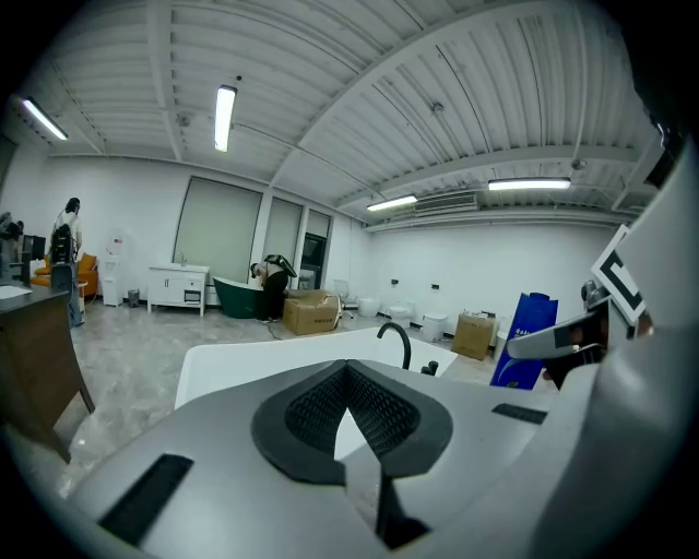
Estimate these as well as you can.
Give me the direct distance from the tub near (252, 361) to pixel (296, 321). Close to 5.2 feet.
